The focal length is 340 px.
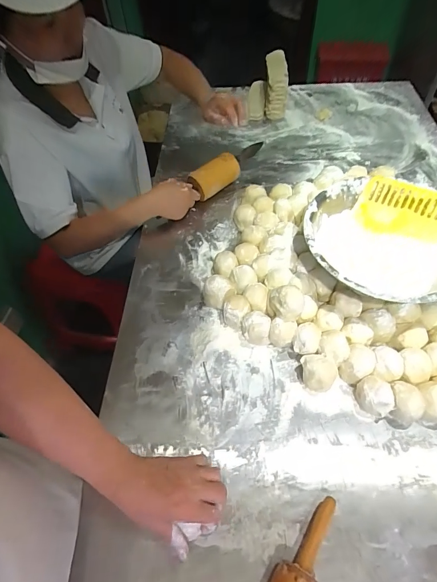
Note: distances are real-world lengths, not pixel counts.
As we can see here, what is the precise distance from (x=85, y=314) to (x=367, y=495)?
3.586ft

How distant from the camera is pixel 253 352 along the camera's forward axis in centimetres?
60.8

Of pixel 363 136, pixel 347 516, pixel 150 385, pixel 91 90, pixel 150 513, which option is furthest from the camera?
pixel 363 136

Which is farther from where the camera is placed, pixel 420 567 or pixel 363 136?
pixel 363 136

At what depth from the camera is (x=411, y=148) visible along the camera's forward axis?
945 mm

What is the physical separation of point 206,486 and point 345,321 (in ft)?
1.12

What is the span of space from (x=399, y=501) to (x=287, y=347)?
26.5cm

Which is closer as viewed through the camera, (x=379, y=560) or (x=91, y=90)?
(x=379, y=560)

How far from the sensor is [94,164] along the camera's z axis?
84.8cm

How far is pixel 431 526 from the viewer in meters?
0.46

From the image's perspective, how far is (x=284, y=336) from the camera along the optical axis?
0.57 m

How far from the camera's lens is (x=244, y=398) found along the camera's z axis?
0.56m

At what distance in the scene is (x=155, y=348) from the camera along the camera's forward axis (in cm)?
62.2

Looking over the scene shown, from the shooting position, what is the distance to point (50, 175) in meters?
0.75

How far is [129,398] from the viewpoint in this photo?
56.8 centimetres

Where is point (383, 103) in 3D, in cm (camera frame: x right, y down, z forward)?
(52.3, -59.5, 109.2)

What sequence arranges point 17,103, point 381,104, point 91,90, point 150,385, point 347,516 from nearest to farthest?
point 347,516 < point 150,385 < point 17,103 < point 91,90 < point 381,104

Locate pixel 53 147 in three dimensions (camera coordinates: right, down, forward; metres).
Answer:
(-0.344, -0.301, 0.720)

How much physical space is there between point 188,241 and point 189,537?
541mm

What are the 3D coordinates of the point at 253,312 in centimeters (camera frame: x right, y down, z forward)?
(6.1, 3.7, 60.1)

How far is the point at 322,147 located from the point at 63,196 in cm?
68.9

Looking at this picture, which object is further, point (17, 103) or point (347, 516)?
point (17, 103)

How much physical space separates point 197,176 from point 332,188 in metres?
0.32
